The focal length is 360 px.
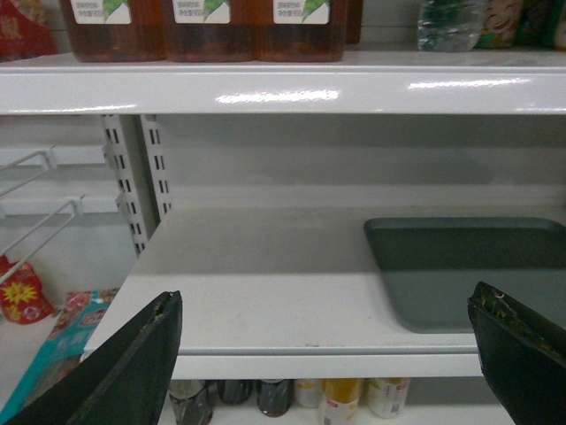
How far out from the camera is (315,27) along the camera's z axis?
0.909 feet

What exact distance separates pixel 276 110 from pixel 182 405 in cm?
50.3

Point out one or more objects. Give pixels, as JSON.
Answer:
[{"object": "tray", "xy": [469, 270]}]

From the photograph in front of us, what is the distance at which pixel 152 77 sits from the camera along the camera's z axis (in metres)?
0.259

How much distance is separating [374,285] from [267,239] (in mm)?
194

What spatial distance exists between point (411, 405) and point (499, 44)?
58.4 cm

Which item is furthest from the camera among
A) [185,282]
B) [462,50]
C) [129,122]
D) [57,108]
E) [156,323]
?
[129,122]

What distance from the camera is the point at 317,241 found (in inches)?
23.30

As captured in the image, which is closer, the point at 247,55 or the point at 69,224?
the point at 247,55

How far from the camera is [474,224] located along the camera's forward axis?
62.9cm

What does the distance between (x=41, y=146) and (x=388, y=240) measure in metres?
0.589

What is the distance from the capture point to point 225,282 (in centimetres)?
50.5

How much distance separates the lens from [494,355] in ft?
0.296

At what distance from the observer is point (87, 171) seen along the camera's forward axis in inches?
24.54

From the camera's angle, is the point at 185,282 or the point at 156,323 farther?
the point at 185,282

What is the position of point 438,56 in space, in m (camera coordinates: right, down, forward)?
(0.135, -0.152, 0.331)

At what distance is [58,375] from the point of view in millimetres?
590

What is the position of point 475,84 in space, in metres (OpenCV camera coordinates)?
(0.129, -0.096, 0.253)
